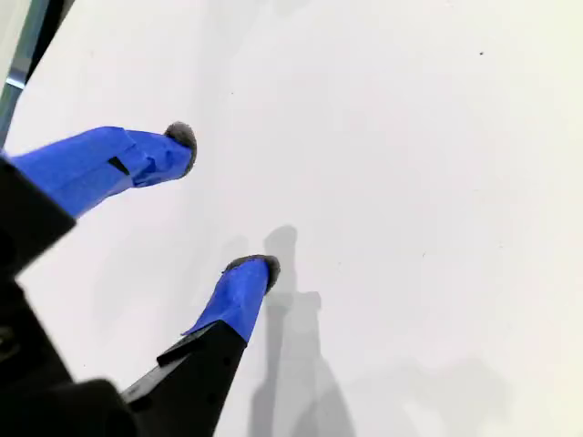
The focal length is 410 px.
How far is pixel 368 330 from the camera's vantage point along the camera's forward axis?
0.139 m

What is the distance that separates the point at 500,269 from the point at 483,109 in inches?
1.94

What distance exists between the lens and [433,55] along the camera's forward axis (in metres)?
0.142

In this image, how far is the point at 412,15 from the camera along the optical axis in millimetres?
151

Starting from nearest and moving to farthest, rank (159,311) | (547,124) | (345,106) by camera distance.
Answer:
(547,124) → (345,106) → (159,311)

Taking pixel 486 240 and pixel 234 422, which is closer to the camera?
pixel 486 240

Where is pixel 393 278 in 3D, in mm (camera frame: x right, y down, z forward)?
(33, 20, 137)

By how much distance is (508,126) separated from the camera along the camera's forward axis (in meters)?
0.121

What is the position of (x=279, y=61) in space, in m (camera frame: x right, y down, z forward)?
(-0.008, -0.079, 0.208)

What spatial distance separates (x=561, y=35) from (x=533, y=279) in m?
0.069

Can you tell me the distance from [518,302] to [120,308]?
0.234m

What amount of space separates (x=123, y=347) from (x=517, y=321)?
0.731ft

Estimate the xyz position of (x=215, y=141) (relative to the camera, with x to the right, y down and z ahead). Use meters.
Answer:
(-0.045, -0.043, 0.234)

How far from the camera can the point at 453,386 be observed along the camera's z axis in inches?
4.63

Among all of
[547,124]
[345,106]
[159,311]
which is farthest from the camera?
[159,311]

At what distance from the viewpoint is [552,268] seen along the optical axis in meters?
0.107

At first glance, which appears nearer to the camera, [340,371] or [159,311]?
[340,371]

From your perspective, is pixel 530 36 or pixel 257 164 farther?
pixel 257 164

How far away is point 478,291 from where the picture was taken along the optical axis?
0.387 ft

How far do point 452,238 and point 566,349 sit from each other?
40mm

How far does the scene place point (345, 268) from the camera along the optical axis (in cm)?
15.1

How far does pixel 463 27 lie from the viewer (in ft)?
0.446

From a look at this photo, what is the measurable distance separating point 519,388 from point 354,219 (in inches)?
2.86
